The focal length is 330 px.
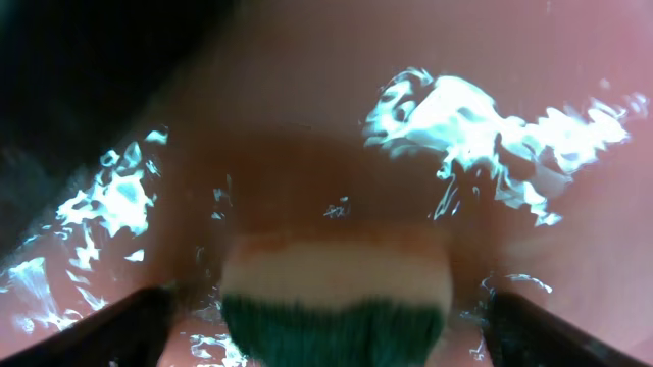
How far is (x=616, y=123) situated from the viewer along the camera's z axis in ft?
0.229

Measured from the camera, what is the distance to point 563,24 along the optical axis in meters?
0.064

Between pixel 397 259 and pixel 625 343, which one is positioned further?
pixel 625 343

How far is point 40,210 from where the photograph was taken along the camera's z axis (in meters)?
0.078

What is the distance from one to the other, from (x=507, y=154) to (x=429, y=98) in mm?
22

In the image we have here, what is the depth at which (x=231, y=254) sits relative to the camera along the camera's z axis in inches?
2.97

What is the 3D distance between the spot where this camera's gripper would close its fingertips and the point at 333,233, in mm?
31

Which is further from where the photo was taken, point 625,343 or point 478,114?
point 625,343

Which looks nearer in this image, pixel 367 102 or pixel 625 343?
pixel 367 102

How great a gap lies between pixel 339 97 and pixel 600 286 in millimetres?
84

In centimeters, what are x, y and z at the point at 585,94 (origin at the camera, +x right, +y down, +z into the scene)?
(5.3, -1.9, 6.8)

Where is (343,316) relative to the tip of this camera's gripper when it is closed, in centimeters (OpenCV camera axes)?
(0.4, -0.7, -2.8)

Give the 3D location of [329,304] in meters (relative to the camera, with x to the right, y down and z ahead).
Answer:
(0.000, 0.024, 0.067)

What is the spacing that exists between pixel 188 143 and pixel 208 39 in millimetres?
21

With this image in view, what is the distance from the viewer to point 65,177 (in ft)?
0.245

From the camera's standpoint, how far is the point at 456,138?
71 millimetres

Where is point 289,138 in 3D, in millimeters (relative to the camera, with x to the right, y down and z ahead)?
(-8, -9, 67)

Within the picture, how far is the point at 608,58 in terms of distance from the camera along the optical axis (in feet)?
0.215

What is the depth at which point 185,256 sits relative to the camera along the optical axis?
0.254 feet

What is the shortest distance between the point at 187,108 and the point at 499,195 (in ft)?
0.226

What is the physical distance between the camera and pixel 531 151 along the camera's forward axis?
0.072 m

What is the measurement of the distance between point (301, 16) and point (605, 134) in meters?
0.068

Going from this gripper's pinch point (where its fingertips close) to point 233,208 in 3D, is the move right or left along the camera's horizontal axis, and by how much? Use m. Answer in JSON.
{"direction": "left", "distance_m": 0.020}
